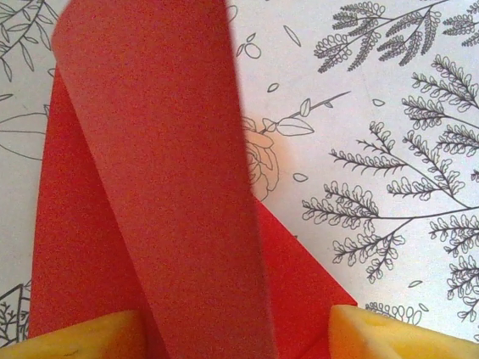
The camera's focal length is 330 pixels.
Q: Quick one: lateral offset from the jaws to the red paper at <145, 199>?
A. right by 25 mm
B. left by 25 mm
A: B
